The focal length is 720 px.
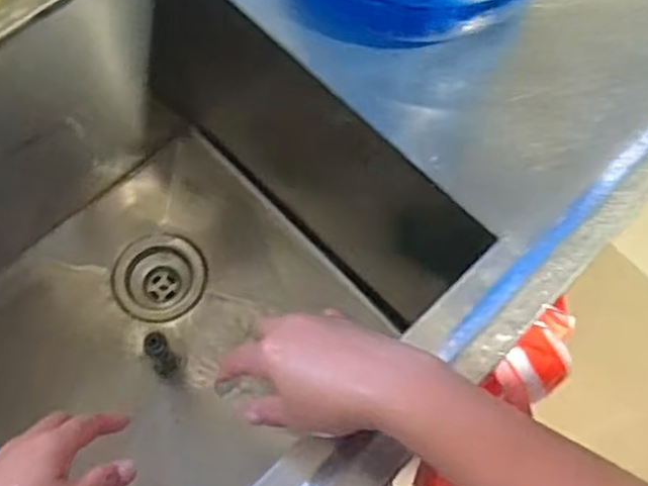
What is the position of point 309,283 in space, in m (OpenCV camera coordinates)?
(-0.019, 0.049, 0.913)

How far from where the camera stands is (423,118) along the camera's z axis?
0.623 meters

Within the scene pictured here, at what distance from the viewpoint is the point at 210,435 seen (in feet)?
2.781

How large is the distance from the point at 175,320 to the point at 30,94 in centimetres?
32.0

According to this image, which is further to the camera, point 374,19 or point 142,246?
point 142,246

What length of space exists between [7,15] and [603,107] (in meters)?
0.535

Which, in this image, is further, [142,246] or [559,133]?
[142,246]

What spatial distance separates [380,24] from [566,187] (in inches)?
7.97

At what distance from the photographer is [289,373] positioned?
1.437 ft

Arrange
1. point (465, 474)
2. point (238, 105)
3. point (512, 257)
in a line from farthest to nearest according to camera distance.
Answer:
point (238, 105) > point (512, 257) > point (465, 474)

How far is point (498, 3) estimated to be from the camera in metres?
0.593

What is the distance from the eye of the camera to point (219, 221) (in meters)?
0.946

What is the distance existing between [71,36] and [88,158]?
15.9cm

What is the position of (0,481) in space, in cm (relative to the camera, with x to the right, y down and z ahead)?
(-18.1, 13.2, 40.5)

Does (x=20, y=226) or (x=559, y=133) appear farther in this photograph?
(x=20, y=226)

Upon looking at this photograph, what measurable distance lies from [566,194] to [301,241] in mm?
413

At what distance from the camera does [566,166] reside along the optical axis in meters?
0.604

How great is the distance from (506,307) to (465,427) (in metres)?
0.172

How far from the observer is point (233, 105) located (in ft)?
3.163

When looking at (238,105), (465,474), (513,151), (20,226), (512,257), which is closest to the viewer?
(465,474)

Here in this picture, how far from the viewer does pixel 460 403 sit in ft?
1.304

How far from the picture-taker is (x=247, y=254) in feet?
3.077

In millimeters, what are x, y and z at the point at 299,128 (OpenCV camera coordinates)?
(-32, -149, 920)
